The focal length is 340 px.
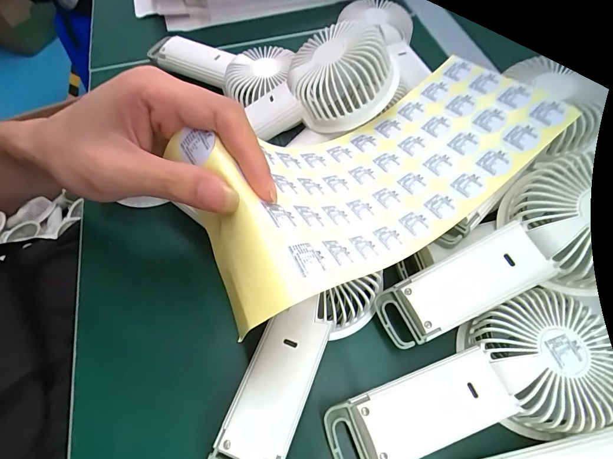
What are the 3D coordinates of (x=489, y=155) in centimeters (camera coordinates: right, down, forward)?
(12.8, -5.2, 23.6)

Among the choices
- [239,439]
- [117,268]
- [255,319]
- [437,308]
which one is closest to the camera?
[255,319]

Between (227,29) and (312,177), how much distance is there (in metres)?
0.30

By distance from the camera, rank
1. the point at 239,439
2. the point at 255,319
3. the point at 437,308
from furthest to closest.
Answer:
the point at 437,308 → the point at 239,439 → the point at 255,319

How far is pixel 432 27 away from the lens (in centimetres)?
59.0

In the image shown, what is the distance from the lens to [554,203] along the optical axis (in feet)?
0.66

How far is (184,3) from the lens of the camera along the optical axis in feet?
1.42

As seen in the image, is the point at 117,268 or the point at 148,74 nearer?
the point at 148,74

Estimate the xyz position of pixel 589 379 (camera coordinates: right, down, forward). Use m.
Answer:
(0.157, 0.083, 0.187)

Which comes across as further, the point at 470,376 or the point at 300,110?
the point at 300,110

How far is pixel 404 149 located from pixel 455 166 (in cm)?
4.0

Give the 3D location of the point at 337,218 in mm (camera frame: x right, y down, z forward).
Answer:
(18, -7, 202)

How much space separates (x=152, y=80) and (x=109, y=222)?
0.17m

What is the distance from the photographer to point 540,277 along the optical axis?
20.1 centimetres

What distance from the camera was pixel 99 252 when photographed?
0.28 metres

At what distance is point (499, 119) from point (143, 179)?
23.9cm

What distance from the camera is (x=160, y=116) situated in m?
0.17

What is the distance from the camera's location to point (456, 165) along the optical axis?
24.1 centimetres

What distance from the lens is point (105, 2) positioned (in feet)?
1.68

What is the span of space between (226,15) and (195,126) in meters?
0.34

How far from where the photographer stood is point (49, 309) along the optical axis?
1.039 ft

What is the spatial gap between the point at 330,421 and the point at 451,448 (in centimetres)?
7.9

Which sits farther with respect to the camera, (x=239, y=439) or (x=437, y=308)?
(x=437, y=308)
